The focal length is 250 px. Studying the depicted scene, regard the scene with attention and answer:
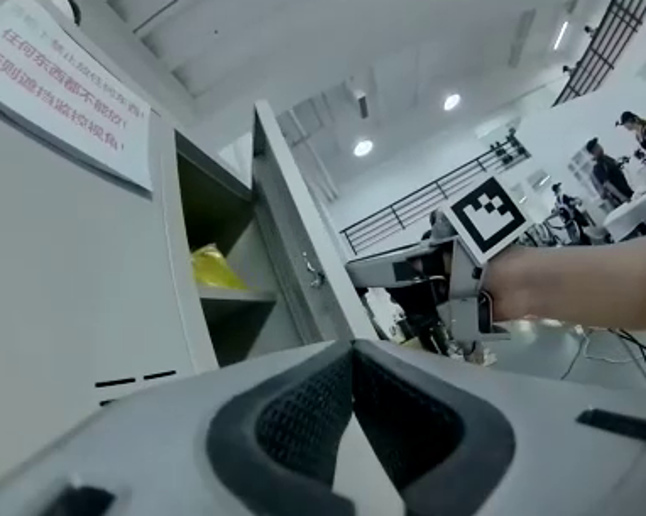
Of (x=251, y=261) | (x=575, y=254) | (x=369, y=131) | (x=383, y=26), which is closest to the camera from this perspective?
(x=575, y=254)

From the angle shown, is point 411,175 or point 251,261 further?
point 411,175

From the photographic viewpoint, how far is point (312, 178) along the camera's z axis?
226.02 inches

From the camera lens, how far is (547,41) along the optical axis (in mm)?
3451

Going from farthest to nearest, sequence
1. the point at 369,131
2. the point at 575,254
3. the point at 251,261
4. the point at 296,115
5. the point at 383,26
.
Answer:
the point at 369,131, the point at 296,115, the point at 383,26, the point at 251,261, the point at 575,254

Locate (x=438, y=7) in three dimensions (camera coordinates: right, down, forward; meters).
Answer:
(0.642, -1.411, 0.942)

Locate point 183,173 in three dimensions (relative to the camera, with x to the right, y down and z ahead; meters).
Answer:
(-0.238, -0.136, 0.392)

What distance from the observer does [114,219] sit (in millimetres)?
178

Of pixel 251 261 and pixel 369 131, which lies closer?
pixel 251 261

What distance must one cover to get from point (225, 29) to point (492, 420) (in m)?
1.554

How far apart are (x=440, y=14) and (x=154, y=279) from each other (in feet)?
5.855

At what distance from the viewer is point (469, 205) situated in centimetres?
19.6

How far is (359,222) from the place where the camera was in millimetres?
6501

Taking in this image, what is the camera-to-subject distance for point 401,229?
636.7 centimetres

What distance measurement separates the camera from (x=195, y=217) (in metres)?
0.517

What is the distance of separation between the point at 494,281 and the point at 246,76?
1490mm

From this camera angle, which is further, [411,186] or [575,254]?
[411,186]

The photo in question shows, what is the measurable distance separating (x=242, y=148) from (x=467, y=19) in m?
2.008

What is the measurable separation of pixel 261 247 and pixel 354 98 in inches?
187.71

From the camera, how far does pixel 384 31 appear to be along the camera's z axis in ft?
3.412

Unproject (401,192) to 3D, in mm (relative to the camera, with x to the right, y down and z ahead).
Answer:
(2044, -1696, 6275)

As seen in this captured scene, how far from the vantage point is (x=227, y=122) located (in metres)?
1.210

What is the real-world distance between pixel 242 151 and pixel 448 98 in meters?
5.541
